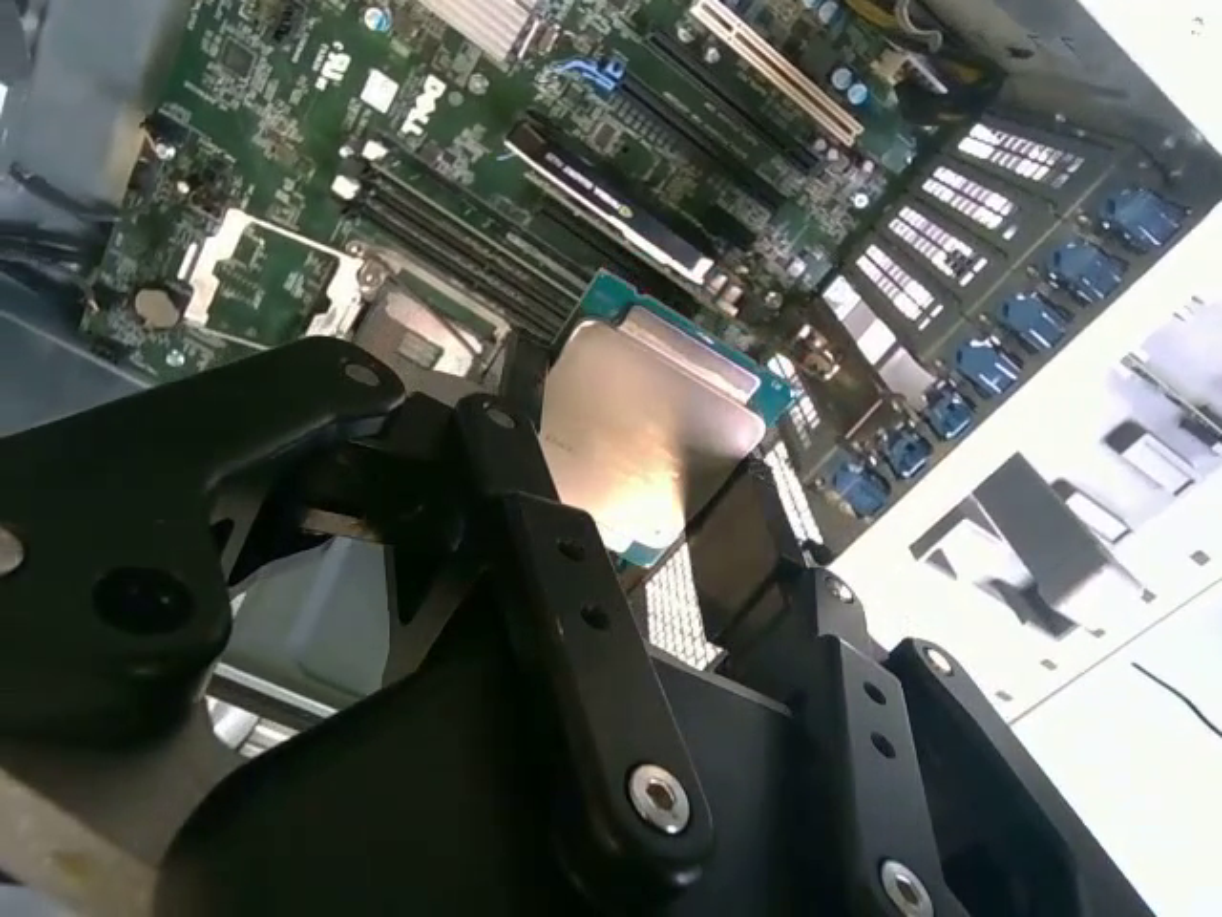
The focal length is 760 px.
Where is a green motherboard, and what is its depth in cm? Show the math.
Position in the image: (346, 123)
Edge pixels: (130, 190), (886, 190)
Apparent size = 886 - 130 = 756 px
Actual size ≈ 33.9 cm
Distance = focal length × actual size / apparent size = 760 × 33.9 / 756 = 34.1 cm
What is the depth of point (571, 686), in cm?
6.8
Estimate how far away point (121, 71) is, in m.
0.322
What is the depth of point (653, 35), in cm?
29.6
